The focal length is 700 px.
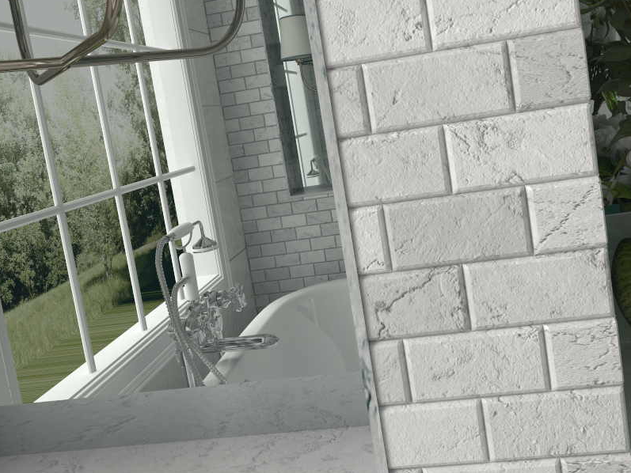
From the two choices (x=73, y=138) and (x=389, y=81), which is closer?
(x=389, y=81)

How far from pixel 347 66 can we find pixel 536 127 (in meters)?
0.18

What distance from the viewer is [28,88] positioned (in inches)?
35.2

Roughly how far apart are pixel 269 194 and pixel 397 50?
11.6 inches

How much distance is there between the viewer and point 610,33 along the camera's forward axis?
1.33m

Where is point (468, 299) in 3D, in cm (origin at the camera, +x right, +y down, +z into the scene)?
(15, 6, 67)

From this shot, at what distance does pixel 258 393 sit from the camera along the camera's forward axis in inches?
36.4

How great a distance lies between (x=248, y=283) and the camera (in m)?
0.90

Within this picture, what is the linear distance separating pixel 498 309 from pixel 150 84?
50 cm

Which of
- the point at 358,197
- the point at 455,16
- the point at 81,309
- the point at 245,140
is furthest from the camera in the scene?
the point at 81,309

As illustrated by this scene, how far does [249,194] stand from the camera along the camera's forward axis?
873 mm

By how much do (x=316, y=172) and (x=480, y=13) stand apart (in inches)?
12.1

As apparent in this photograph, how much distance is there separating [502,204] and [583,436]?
236mm

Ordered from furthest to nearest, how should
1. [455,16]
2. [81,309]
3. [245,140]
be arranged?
[81,309], [245,140], [455,16]

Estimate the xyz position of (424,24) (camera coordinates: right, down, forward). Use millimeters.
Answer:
(100, -194, 625)

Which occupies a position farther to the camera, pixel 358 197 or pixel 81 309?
pixel 81 309

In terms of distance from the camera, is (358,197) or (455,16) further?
(358,197)

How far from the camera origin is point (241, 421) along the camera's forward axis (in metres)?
0.93

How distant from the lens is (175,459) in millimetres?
905

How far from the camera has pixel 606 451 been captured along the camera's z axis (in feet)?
2.21

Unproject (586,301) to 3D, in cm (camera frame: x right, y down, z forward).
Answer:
(25, 6, 65)

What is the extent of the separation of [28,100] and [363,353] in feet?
1.78

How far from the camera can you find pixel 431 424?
70 centimetres
